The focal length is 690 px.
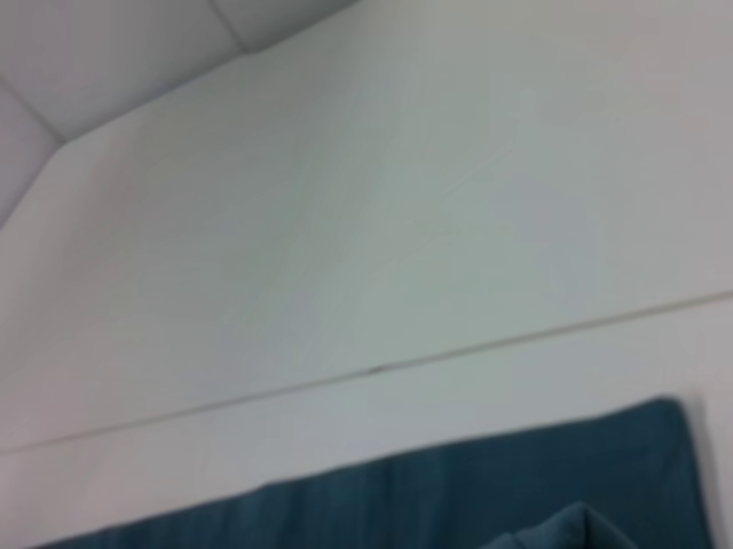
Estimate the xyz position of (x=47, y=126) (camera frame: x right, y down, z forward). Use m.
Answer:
(-0.515, -0.238, 1.108)

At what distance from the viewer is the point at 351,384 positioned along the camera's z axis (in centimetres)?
43.6

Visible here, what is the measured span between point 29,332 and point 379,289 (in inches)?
17.91

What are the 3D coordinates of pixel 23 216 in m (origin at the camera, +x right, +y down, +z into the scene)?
(-0.503, -0.086, 1.007)

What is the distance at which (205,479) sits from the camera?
45.1 cm

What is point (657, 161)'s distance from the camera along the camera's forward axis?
0.421m

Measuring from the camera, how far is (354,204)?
57.0 centimetres

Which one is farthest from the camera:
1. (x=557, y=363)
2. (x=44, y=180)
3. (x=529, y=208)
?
(x=44, y=180)

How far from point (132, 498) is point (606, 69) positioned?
0.450 m

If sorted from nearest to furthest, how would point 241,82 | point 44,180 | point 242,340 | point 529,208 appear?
point 529,208 < point 242,340 < point 241,82 < point 44,180

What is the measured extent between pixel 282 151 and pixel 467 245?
11.96 inches

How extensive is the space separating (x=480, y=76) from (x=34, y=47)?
71.9 cm

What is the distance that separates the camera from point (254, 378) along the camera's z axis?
0.491 meters

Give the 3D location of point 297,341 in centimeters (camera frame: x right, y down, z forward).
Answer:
(-5.4, 4.6, 49.2)

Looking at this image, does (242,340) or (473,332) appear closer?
(473,332)

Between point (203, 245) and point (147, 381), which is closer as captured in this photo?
point (147, 381)

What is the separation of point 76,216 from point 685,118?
0.737 meters

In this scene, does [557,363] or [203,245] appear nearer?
[557,363]

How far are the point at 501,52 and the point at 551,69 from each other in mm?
71

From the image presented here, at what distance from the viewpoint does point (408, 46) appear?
2.302 ft

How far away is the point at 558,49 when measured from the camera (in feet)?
1.822

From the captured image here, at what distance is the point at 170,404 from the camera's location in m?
0.524

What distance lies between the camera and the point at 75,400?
1.969 ft
